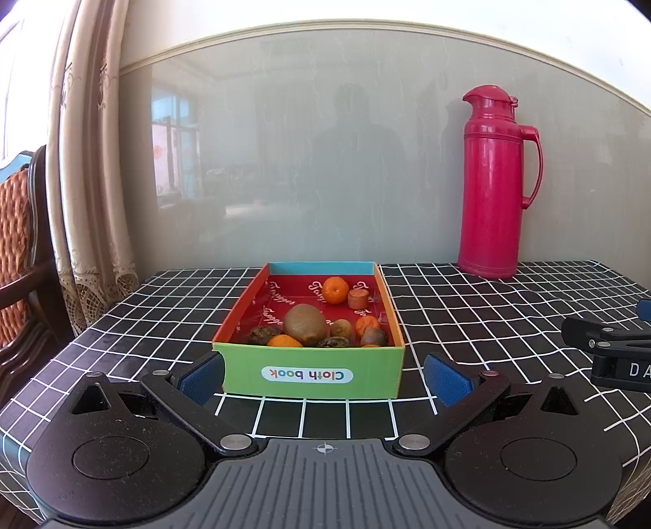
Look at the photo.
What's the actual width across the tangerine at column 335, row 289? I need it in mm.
The tangerine at column 335, row 289: about 38 millimeters.

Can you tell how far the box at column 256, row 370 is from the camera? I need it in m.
It's about 0.254 meters away.

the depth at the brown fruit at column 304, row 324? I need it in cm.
The depth is 32.0 centimeters.

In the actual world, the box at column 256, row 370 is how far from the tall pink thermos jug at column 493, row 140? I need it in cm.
Estimated: 54.4 centimeters.

